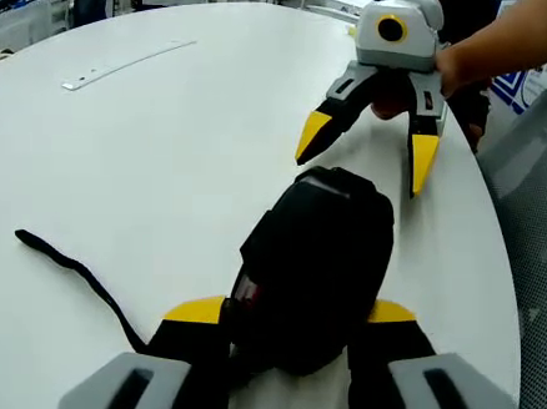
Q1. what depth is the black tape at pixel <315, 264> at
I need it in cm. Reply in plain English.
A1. The range from the camera to the black tape at pixel <315, 264> is 7.3 centimeters.

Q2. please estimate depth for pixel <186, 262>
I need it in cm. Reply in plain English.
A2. The distance between the lens and pixel <186, 262> is 14.9 centimeters.

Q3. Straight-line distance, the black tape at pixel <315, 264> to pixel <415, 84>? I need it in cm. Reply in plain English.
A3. Measured in 3D, the distance from the black tape at pixel <315, 264> to pixel <415, 84> is 20.7 centimeters.

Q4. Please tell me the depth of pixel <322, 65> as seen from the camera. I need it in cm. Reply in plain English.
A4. Pixel <322, 65> sits 46.9 centimeters from the camera.

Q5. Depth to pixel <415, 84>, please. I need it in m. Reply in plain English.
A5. The estimated depth of pixel <415, 84> from the camera is 0.193 meters.

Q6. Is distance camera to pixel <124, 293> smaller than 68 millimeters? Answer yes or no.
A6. No

